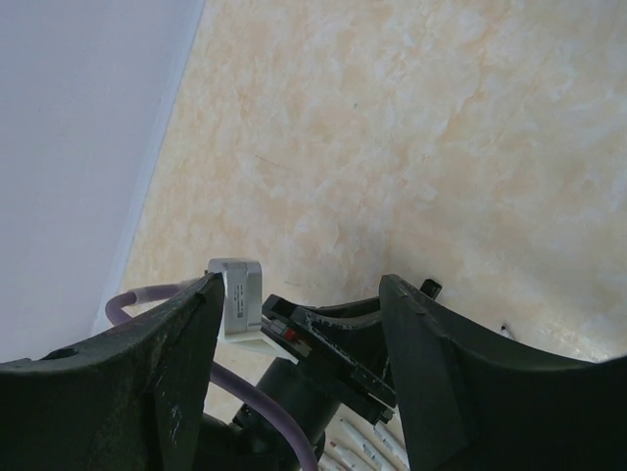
Operator: You're trying to reach the white pen near (x=375, y=455). Move left or right?
Robot: right
